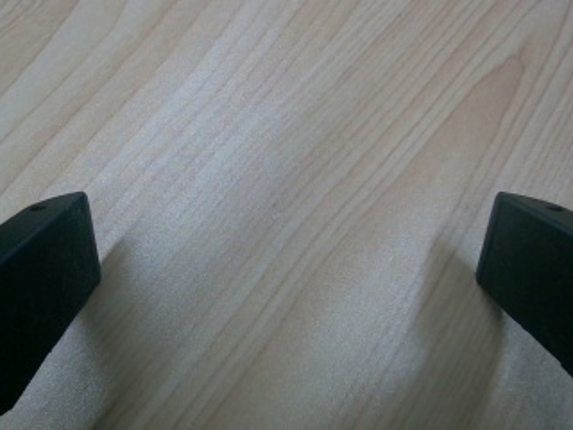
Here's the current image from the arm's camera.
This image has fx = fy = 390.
Quick one: the spot at (464, 348) or the spot at (269, 95), which is farther out from the camera?
=> The spot at (269, 95).
Can you tell me which is farther away, the spot at (518, 242) or the spot at (344, 18)?
=> The spot at (344, 18).
At what distance from the camera does the spot at (45, 138) appear, in centimeters?
=> 10.6 cm.
If I'm looking through this camera, how far away is the spot at (251, 85), in centimeters?
=> 11.7 cm.
The spot at (337, 43) — depth, in centimeters?
=> 12.5 cm.
